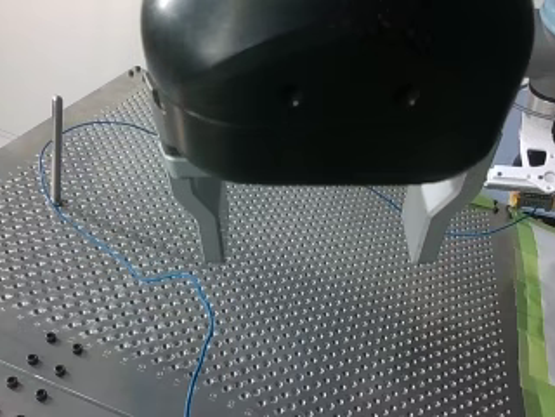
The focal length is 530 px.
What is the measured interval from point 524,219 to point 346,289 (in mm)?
502

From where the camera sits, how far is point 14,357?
0.52 meters

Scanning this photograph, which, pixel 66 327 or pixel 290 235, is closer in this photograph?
pixel 66 327

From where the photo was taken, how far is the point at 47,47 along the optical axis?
5.497 ft

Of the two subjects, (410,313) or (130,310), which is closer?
(130,310)

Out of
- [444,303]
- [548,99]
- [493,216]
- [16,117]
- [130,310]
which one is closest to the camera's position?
[130,310]

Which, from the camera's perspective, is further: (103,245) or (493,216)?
(493,216)

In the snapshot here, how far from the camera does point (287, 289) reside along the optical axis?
2.285ft

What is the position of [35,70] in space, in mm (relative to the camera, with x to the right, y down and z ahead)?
(-785, -447, 1736)

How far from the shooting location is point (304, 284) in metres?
0.71

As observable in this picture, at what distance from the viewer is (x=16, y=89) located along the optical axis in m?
1.80

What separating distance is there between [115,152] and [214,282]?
1.015 feet

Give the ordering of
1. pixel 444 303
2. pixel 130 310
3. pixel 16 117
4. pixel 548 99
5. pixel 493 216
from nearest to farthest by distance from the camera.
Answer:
pixel 130 310 < pixel 548 99 < pixel 444 303 < pixel 493 216 < pixel 16 117

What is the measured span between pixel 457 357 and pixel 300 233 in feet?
0.92

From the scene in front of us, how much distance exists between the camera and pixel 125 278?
25.11 inches

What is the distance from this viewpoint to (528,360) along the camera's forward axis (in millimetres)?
711

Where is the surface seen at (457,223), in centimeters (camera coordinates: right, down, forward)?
(32.5, 2.7, 95.4)

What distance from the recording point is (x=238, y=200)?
82.9cm

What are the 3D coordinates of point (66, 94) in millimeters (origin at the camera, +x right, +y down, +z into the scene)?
(-691, -372, 1752)

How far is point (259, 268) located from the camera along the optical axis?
0.71 metres

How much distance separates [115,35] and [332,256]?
1.14 metres

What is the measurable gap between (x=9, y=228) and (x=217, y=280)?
0.26 m

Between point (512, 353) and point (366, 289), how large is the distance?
213mm
